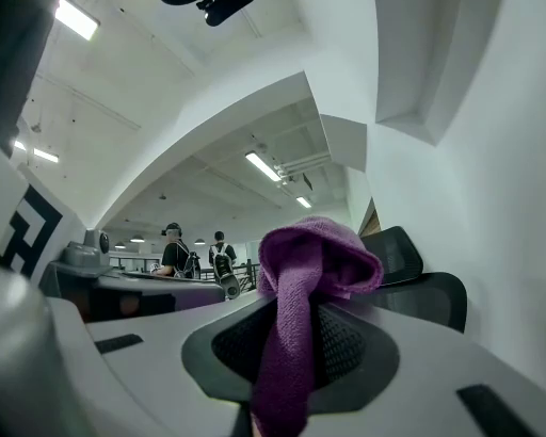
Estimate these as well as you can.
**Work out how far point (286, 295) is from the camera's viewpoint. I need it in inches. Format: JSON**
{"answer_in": 3.3}

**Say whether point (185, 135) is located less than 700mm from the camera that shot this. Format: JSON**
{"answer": false}

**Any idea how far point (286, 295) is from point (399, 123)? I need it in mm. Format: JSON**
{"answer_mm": 645}

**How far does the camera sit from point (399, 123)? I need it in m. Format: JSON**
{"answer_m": 0.404}

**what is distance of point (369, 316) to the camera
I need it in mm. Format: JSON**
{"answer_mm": 65}

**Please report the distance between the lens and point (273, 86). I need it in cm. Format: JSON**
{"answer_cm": 89.6}

